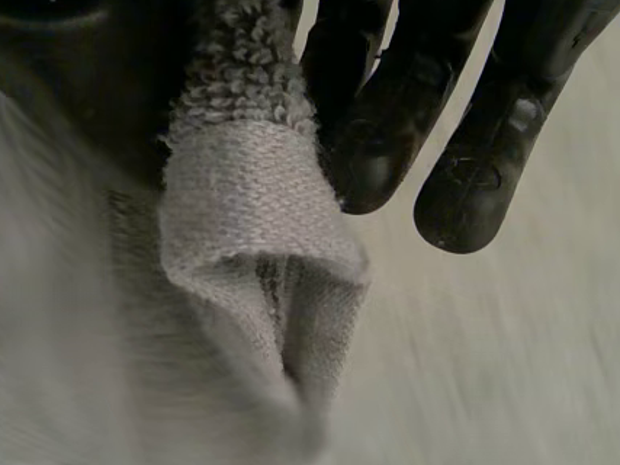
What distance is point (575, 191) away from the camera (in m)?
0.542

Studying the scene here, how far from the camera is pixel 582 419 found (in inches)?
23.64

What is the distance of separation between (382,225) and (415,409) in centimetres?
20.8

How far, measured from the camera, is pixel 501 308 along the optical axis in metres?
0.579

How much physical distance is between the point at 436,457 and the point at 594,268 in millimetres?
262

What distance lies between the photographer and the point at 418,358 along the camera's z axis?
601mm

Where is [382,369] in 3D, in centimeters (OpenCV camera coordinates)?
(7.7, 14.7, 61.0)

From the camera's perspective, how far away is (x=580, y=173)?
0.538 meters

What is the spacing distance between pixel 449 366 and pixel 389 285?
0.109m

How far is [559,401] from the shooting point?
0.598m

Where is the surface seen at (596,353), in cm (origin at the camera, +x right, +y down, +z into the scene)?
(28.6, 12.2, 58.1)

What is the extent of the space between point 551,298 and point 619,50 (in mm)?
232

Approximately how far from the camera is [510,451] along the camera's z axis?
2.031ft

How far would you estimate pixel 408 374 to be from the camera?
0.608 meters

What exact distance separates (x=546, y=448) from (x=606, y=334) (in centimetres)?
14.1

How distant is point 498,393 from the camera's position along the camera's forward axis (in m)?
0.602

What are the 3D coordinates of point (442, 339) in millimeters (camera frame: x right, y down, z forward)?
(136, 110, 593)

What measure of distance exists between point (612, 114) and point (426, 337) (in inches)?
10.60
